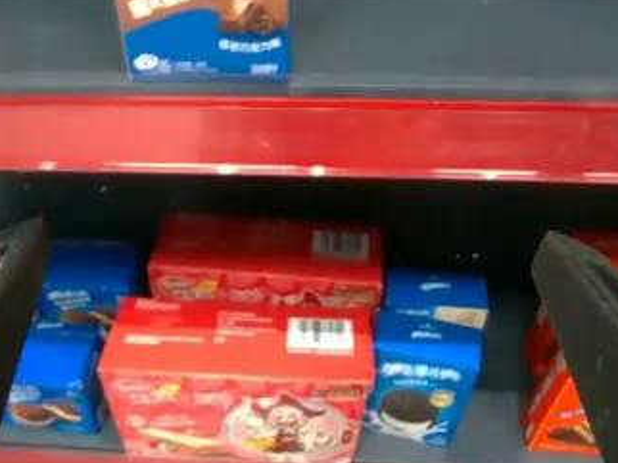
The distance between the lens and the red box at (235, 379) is 57.5 cm.
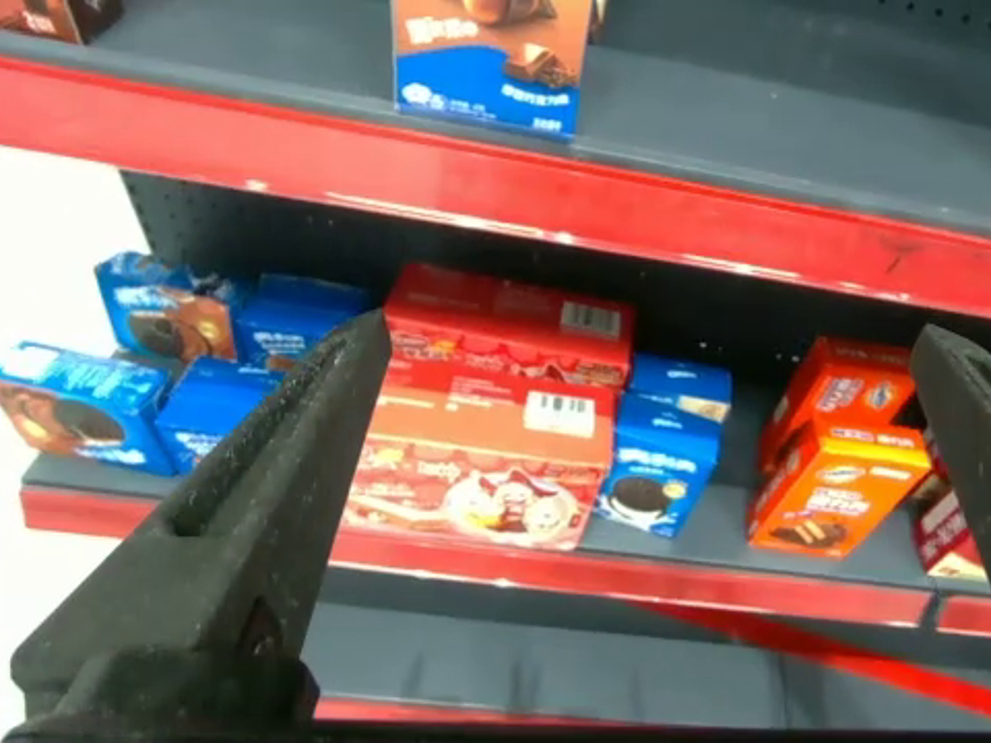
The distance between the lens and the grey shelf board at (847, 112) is 42.6 cm.
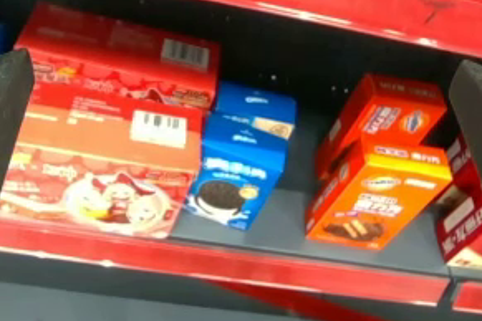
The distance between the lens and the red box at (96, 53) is 63.5 cm.
